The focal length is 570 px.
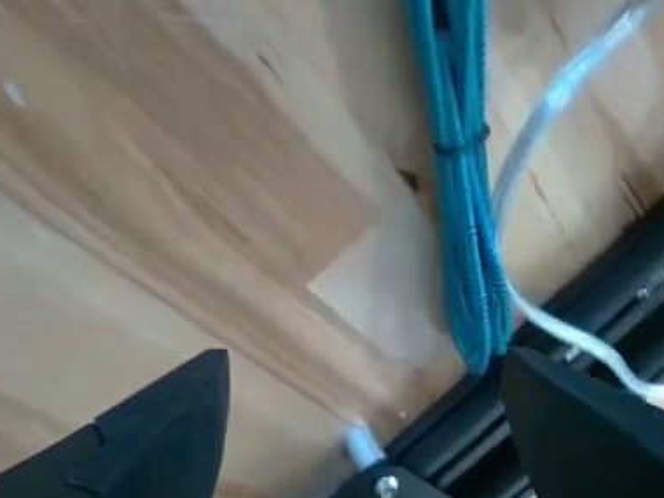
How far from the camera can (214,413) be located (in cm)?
9.2

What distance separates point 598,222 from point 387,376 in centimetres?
9.8

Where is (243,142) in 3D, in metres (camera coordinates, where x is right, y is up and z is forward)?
(-0.023, 0.028, 0.149)

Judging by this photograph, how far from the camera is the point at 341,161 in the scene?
163mm

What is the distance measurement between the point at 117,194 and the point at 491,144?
113mm

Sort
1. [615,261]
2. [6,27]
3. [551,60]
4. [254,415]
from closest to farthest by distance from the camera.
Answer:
[6,27] → [551,60] → [254,415] → [615,261]

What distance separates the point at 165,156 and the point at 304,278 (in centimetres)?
5.8

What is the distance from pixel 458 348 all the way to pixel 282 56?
0.126 meters

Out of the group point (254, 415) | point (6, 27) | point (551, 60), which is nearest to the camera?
point (6, 27)

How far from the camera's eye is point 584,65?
0.177 m

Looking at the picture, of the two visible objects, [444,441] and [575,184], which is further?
[444,441]

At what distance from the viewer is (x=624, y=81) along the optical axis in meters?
0.186

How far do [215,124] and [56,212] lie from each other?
4.5 centimetres

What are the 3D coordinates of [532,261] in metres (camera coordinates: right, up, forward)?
(0.074, -0.005, 0.210)

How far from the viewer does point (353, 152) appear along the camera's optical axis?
16.3 centimetres

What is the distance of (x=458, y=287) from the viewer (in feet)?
0.630

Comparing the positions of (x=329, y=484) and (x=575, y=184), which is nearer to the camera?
(x=575, y=184)

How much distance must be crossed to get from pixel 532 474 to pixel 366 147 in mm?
99

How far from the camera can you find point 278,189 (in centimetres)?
15.9

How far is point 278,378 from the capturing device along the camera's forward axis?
19.2cm

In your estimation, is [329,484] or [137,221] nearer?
[137,221]

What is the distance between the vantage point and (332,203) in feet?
0.551

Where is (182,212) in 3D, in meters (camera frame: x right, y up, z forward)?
(-0.040, 0.010, 0.151)
